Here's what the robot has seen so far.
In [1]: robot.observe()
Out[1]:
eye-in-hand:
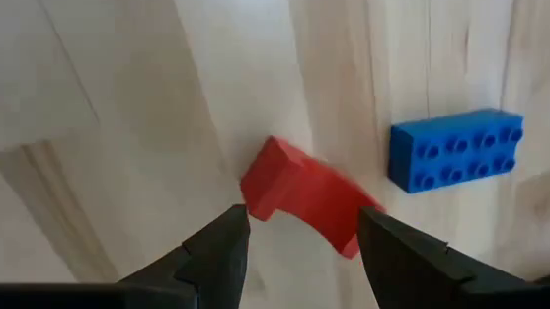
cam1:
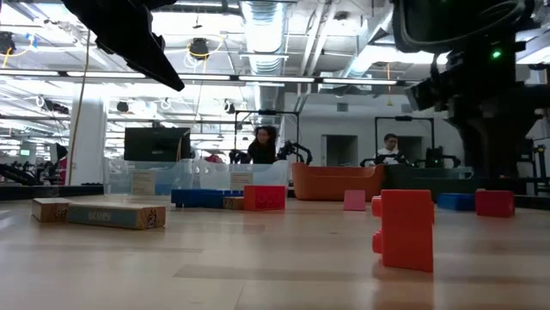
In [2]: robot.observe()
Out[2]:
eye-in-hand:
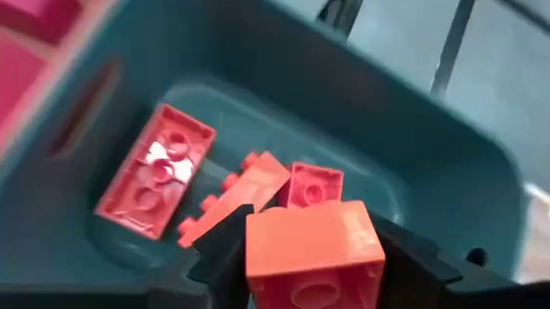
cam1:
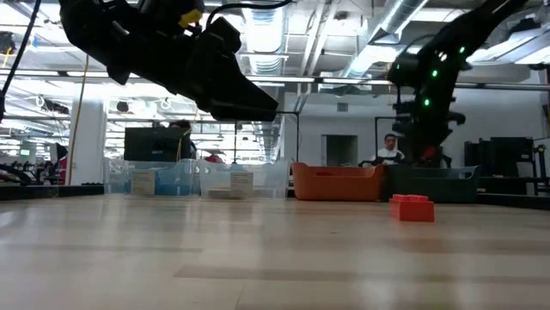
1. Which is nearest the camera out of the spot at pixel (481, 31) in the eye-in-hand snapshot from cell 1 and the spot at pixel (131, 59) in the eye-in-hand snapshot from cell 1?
the spot at pixel (131, 59) in the eye-in-hand snapshot from cell 1
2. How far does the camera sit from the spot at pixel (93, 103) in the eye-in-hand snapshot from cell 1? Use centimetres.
12.8cm
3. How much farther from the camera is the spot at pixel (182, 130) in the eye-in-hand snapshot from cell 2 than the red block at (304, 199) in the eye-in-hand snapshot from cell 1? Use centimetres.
4.2cm
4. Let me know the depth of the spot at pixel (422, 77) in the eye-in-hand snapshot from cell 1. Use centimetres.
16.1cm
